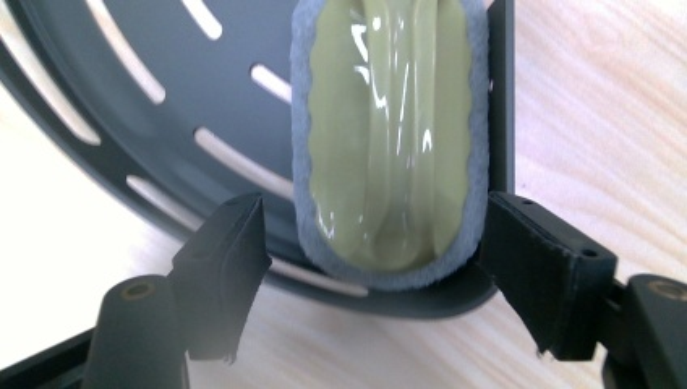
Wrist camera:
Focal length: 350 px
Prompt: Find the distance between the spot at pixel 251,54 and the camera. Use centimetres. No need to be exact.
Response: Estimated at 16 centimetres.

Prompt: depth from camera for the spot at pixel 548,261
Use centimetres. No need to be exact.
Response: I'd estimate 7 centimetres.

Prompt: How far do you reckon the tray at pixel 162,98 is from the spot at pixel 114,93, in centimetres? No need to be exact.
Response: Close to 2 centimetres.

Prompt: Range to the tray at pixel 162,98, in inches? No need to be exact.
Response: The depth is 7 inches.

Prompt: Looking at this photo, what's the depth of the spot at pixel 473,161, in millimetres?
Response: Roughly 139 millimetres.

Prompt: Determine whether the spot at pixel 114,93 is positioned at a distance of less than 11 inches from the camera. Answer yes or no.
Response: Yes.

